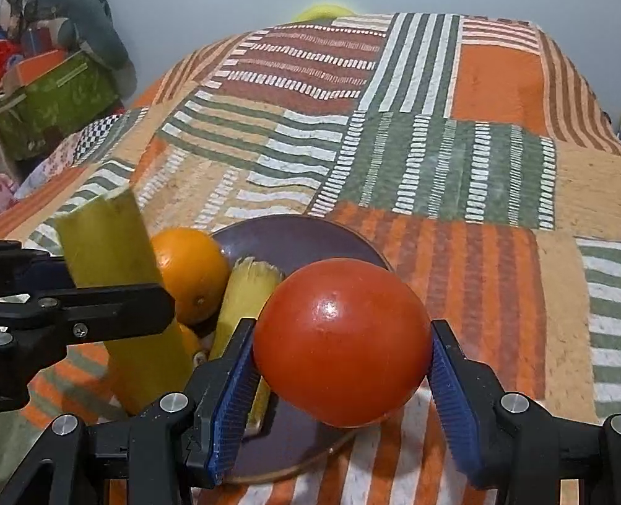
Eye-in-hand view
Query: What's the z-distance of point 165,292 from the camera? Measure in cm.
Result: 12.8 centimeters
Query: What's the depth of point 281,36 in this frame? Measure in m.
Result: 0.489 meters
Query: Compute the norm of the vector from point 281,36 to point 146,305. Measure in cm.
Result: 49.1 centimeters
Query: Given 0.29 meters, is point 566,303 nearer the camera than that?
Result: yes
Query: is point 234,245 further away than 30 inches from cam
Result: no
